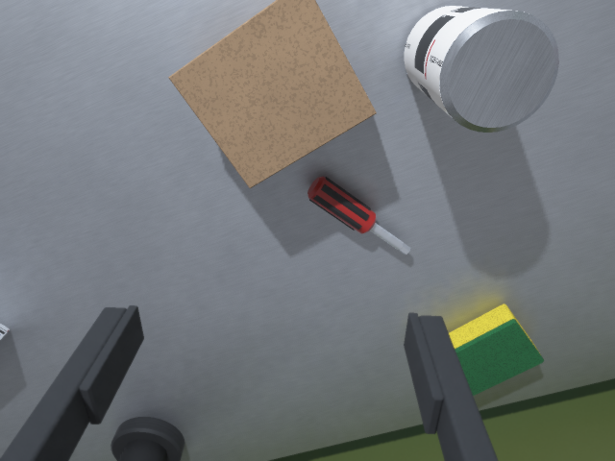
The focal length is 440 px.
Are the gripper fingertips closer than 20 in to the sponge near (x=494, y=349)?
Yes

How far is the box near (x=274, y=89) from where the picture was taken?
11.9 in

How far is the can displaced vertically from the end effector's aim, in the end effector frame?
Up by 1.8 in

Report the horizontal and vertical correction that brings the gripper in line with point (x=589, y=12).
Right by 8.7 in, then up by 2.7 in

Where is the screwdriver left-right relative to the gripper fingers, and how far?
Right by 1.6 in

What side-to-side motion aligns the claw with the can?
Right by 4.0 in

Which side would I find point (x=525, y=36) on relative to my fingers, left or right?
Right

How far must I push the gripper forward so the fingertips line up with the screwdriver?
10.5 in

